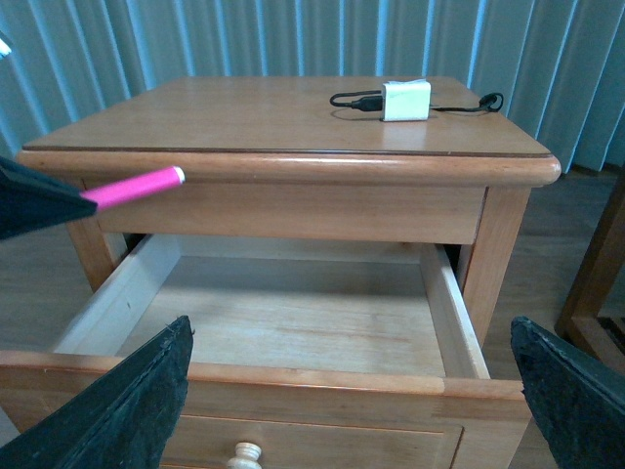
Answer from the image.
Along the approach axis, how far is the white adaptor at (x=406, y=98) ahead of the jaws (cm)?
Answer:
34.3 centimeters
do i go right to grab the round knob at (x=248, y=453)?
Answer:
Nope
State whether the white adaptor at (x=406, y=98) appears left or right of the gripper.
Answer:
Right
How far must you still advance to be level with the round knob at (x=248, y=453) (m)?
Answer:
0.086 meters
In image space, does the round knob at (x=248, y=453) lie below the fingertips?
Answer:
Yep
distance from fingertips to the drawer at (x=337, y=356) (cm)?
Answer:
31.5 centimeters
